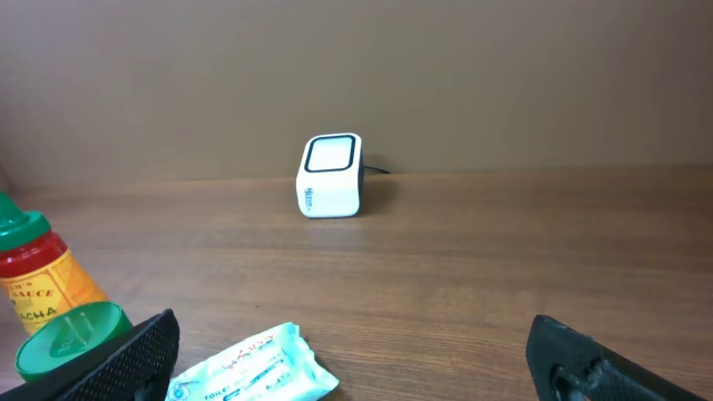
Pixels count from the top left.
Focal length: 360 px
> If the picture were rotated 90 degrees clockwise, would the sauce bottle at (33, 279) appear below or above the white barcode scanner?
above
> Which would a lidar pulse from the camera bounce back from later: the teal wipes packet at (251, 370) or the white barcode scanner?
the white barcode scanner
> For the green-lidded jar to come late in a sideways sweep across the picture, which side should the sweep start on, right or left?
right
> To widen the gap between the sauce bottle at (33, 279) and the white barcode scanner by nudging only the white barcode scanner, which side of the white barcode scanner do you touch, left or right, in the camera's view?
left
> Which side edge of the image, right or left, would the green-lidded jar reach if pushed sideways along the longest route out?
right
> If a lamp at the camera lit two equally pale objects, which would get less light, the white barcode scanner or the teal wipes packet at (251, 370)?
the white barcode scanner
